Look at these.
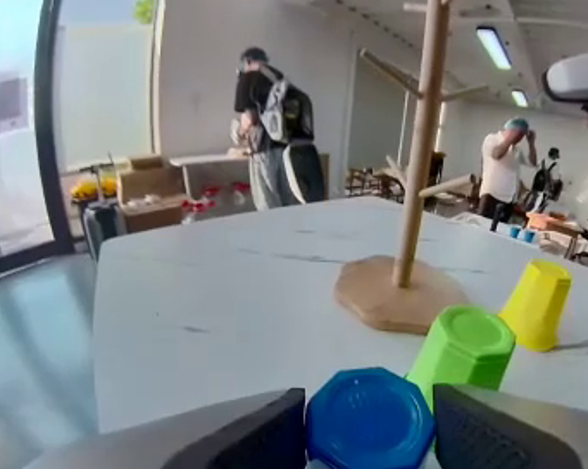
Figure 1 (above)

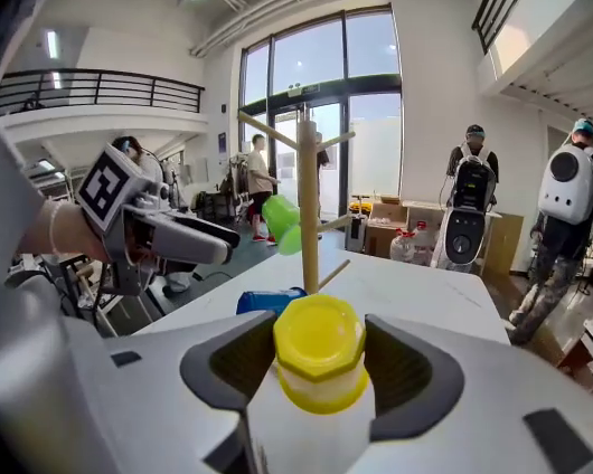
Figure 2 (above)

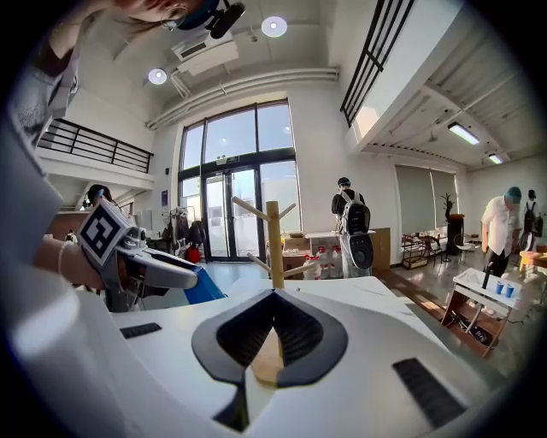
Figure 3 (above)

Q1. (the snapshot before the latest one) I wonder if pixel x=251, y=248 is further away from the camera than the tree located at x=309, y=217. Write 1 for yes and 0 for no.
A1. 1

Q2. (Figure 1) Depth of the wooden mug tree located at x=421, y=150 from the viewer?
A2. 22.6 cm

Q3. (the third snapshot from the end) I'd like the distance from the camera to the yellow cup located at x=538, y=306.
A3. 16.2 cm

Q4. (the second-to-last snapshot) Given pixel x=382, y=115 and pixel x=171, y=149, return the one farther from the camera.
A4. pixel x=171, y=149

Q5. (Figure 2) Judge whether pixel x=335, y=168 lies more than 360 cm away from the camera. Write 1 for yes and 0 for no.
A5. 0

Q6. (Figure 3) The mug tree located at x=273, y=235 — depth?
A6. 20.6 cm

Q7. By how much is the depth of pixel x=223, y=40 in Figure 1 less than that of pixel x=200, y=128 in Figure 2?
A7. 144.9 cm

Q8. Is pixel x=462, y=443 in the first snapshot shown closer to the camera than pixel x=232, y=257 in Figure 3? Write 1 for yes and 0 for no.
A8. 1

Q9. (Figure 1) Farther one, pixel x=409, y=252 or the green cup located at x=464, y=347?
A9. pixel x=409, y=252

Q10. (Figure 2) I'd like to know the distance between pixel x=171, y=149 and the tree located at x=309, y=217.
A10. 707.0 cm

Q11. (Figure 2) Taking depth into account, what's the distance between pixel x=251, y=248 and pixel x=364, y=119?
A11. 280.0 cm

